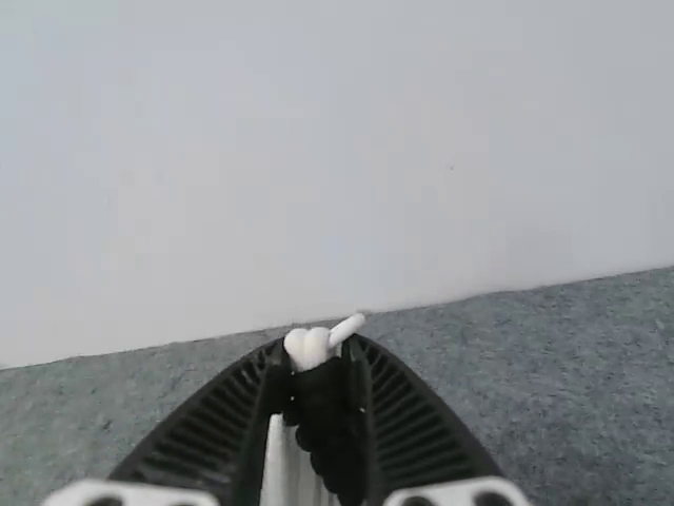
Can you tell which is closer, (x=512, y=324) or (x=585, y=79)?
(x=585, y=79)

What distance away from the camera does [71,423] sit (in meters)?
0.392

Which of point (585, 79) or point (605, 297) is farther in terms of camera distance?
point (605, 297)

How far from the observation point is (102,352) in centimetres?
46.4

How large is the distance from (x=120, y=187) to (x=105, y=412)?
0.186 meters

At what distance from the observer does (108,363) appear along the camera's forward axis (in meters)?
0.442

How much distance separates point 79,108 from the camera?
33.6 centimetres

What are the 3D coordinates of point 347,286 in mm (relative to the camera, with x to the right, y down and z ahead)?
(-1, 27, 398)

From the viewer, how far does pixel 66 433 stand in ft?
1.262

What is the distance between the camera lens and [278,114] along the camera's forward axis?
0.326 m

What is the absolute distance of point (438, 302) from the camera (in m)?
0.400

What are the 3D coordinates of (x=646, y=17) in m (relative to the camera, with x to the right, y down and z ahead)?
(0.175, -0.138, 0.276)

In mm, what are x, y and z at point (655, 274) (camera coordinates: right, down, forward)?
(240, 16, 372)

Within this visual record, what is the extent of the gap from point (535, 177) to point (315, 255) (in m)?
0.175

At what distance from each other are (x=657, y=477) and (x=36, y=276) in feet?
1.585

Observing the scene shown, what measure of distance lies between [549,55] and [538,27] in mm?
18

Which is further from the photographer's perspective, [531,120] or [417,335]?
[417,335]

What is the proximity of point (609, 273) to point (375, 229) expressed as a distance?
0.616ft

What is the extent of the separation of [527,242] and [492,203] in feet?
0.149

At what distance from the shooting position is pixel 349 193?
0.350 meters

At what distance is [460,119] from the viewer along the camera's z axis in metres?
0.316
